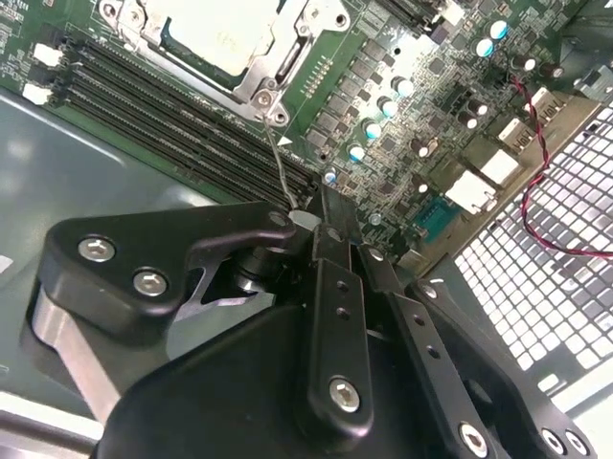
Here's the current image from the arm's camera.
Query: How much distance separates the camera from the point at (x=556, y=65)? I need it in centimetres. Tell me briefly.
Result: Its depth is about 18.9 cm.
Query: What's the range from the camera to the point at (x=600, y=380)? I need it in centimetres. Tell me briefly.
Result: Depth: 12.4 cm.
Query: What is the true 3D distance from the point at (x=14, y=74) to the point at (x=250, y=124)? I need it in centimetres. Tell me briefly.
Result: I get 12.3 cm.
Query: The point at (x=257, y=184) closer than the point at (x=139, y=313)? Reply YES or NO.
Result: NO
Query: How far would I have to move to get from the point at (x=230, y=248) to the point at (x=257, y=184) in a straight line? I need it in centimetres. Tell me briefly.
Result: Best guess: 13.0 cm.
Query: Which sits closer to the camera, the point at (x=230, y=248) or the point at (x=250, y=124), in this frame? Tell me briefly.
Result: The point at (x=230, y=248) is the nearer one.
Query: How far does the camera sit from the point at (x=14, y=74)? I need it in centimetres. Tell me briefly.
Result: 19.3 cm, roughly.
